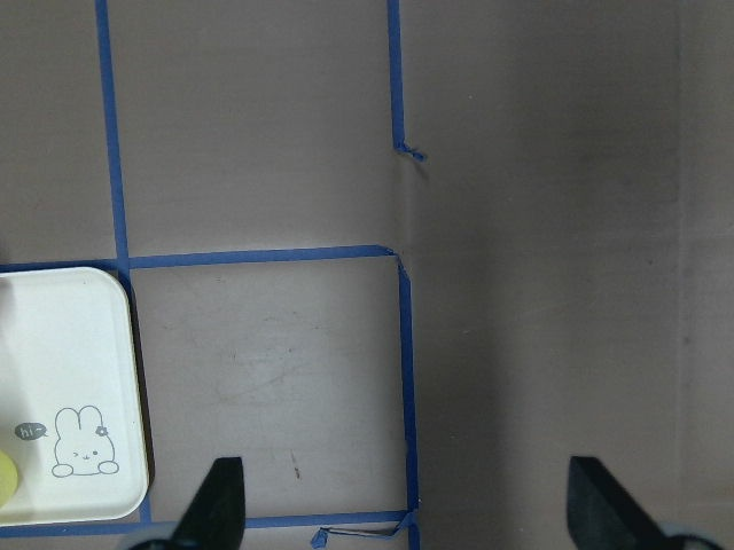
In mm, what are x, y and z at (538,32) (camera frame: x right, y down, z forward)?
(139, -202, 438)

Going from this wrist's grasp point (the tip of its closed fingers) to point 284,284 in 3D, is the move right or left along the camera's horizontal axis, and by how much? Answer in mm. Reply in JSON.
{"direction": "left", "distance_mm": 86}

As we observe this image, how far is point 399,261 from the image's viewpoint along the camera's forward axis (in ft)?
1.497

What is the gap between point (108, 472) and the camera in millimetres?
472

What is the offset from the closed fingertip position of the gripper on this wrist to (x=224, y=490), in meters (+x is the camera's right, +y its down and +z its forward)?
(-0.047, -0.007, -0.034)

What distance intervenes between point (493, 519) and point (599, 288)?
0.227 metres

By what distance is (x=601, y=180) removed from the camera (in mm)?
450

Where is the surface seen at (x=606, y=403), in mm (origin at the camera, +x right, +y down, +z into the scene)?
(208, 112, 468)

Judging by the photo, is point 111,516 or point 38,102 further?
point 111,516

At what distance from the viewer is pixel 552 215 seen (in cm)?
45.2

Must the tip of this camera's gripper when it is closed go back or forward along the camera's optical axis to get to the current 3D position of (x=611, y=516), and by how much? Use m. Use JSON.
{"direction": "back", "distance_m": 0.041}

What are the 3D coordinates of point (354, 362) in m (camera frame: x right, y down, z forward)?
(-0.013, 0.075, 0.465)

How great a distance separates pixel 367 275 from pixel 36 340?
294 millimetres

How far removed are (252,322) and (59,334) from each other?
16.8cm

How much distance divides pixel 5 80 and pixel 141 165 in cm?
13.2

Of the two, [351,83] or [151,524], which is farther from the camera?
[151,524]

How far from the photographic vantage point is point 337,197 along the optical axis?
0.451m

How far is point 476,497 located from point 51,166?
0.467 m

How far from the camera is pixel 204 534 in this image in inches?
4.38

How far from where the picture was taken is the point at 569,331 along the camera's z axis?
0.462 meters

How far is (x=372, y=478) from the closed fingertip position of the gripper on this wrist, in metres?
0.338

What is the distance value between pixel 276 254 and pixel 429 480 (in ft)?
0.793

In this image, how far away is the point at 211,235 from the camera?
1.489 feet

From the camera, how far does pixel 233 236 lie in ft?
1.490
